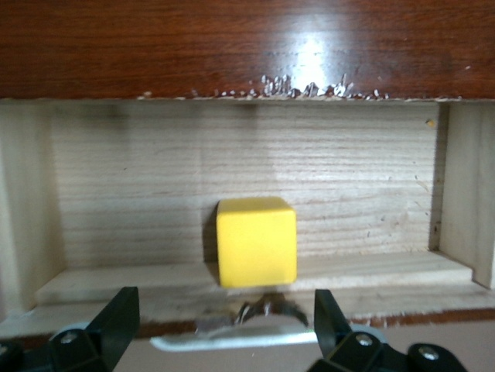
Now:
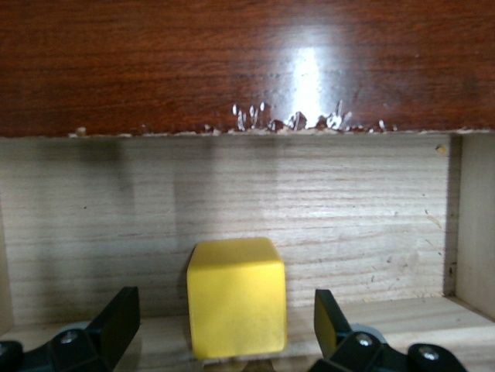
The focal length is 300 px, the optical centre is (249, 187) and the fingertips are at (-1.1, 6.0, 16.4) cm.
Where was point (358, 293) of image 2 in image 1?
[356, 246]
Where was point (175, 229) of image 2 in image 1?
[200, 189]
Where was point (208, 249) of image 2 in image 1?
[230, 203]
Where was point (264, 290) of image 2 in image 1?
[279, 233]
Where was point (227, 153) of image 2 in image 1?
[246, 123]
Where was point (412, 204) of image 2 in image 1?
[404, 171]
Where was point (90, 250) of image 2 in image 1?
[128, 205]
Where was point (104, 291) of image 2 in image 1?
[140, 241]
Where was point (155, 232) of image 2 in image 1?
[184, 191]
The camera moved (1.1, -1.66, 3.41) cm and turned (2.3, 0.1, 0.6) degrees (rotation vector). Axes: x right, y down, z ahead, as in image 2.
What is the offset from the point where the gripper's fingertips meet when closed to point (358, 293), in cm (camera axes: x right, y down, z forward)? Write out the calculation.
Match in image 1: (356, 246)
Lens distortion: small
With the camera's turn undone = (356, 246) rotated by (-2.3, -0.1, -0.6) degrees = (357, 257)
Disparity in y = 257 - 293 = -36 px
Pixels from centre = 257 - 187 = 70 px
Depth = (focal length · move down - pixels from centre · move ahead) / disparity = (300 · (-1.66) - 70 · 3.41) / (-36) = (-498 - 238.7) / (-36) = -736.7 / (-36) = 20.5 cm
Right of the camera = (x - centre x) · depth / focal length = (358 - 249) · 20.5 / 300 = 7.4 cm
Down from the camera = (y - centre y) · depth / focal length = (293 - 187) · 20.5 / 300 = 7.2 cm
From the fingertips = (right, down, depth) - fingertips = (7.4, 7.2, 20.5) - (-1.1, 6.0, 16.4) = (8.5, 1.2, 4.1) cm
Is that point where the fingertips would close? no
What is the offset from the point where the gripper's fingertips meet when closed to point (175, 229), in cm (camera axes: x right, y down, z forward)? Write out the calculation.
Match in image 1: (200, 189)
Lens distortion: small
With the camera's turn undone = (200, 189) rotated by (-2.3, -0.1, -0.6) degrees = (199, 202)
Disparity in y = 202 - 229 = -27 px
Pixels from centre = 202 - 187 = 15 px
Depth = (focal length · move down - pixels from centre · move ahead) / disparity = (300 · (-1.66) - 15 · 3.41) / (-27) = (-498 - 51.15) / (-27) = -549.15 / (-27) = 20.3 cm
Right of the camera = (x - centre x) · depth / focal length = (175 - 249) · 20.3 / 300 = -5.0 cm
Down from the camera = (y - centre y) · depth / focal length = (229 - 187) · 20.3 / 300 = 2.8 cm
From the fingertips = (right, down, depth) - fingertips = (-5.0, 2.8, 20.3) - (-1.1, 6.0, 16.4) = (-3.9, -3.2, 3.9) cm
Is that point where the fingertips would close? no
